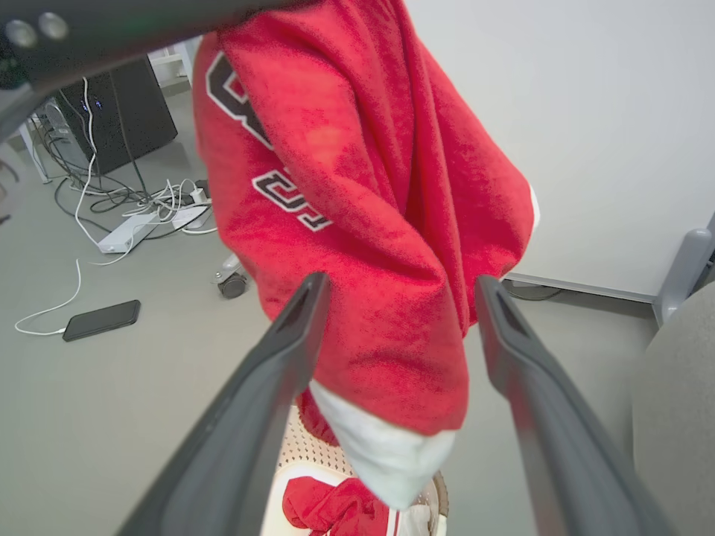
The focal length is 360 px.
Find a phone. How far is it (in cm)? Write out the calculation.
Location: (111, 317)
Opposite edges: (66, 330), (138, 310)
Apparent size = √((138 − 66)² + (330 − 310)²) = 75 px
Physical size ≈ 16.7 cm
Depth = focal length × physical size ÷ apparent size = 360 × 16.7 ÷ 75 = 80.2 cm
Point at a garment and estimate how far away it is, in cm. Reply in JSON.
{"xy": [372, 192], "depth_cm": 10.6}
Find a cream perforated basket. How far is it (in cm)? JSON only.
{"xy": [309, 458], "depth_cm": 53.7}
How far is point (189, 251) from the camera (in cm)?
106.2
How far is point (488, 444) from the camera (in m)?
0.57
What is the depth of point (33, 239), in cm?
117.8
